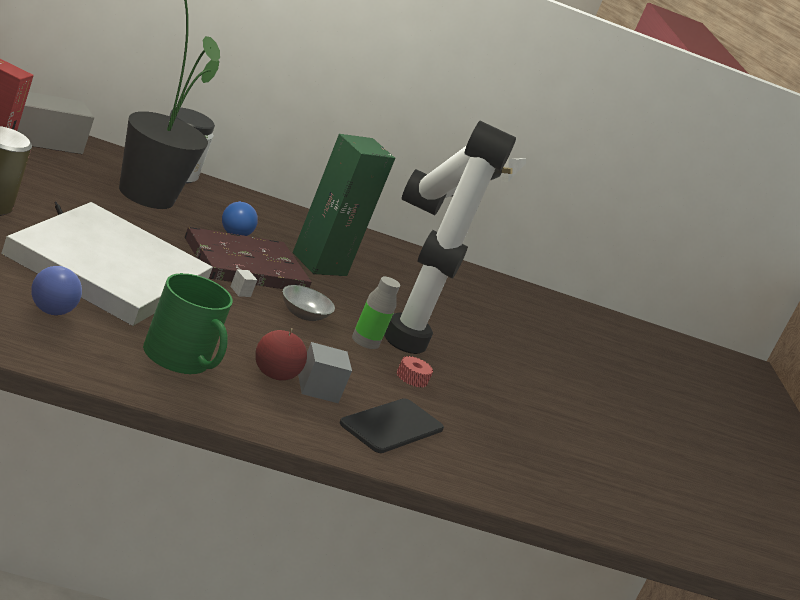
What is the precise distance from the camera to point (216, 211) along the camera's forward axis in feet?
8.08

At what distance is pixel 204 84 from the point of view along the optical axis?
2.55 metres

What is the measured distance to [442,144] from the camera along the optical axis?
2.63m

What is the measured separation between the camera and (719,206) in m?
2.71

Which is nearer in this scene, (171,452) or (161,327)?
(161,327)

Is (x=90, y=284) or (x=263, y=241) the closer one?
(x=90, y=284)

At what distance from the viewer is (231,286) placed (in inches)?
87.83

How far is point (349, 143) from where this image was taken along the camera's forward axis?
7.630ft

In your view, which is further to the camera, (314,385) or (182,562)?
(182,562)

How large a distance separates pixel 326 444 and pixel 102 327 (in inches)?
13.20

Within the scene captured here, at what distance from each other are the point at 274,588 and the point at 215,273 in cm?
100.0

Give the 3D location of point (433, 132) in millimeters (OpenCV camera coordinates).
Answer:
(58, -291, 2616)

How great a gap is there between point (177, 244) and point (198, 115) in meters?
0.32

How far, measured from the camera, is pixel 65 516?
290.9 cm

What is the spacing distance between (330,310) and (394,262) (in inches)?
13.37

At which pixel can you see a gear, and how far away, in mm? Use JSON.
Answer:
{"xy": [414, 371], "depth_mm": 2164}

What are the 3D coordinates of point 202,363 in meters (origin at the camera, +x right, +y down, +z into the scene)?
(-0.255, 0.082, 1.941)

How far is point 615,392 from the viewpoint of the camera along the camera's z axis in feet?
7.96
